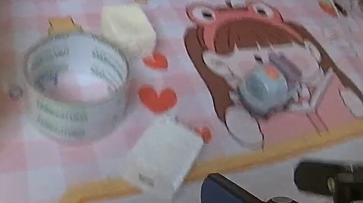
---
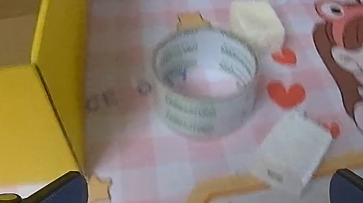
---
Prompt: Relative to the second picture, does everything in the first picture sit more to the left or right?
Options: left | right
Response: left

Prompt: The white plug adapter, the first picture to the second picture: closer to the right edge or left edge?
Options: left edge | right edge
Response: right edge

